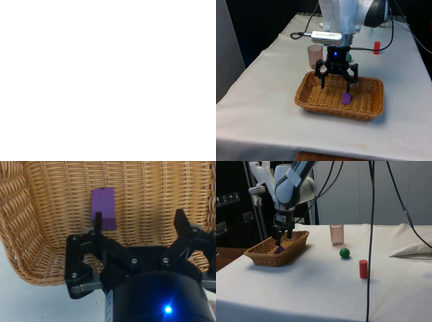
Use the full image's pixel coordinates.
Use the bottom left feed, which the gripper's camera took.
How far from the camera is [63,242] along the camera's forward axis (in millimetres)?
313

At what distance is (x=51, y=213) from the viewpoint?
0.294 meters

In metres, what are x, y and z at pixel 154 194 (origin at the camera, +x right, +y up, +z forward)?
(0.063, 0.070, 0.279)

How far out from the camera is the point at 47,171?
267mm

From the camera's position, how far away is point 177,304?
10.4 cm

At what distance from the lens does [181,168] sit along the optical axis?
0.265 meters

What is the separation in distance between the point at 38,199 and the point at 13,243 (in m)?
0.070

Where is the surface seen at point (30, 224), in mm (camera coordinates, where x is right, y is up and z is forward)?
(-106, 28, 282)

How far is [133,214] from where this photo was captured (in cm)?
29.3

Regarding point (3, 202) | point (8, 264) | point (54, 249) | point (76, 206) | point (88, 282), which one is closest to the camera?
point (88, 282)

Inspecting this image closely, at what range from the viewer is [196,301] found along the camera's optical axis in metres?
0.108

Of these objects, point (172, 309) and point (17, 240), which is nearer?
point (172, 309)

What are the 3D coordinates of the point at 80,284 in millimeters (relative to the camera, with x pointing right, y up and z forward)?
(-20, -28, 144)

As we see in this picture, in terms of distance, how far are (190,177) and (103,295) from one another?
242mm

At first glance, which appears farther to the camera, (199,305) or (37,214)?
(37,214)

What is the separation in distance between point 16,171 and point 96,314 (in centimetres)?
28.4

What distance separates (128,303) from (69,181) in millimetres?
209

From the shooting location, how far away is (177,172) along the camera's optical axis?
0.267 m

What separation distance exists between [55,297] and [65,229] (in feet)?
0.486

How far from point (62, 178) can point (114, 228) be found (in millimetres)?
94

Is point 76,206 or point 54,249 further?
point 54,249

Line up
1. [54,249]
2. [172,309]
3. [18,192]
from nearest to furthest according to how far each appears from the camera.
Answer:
[172,309] → [18,192] → [54,249]

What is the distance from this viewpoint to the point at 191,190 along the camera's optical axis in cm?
27.9
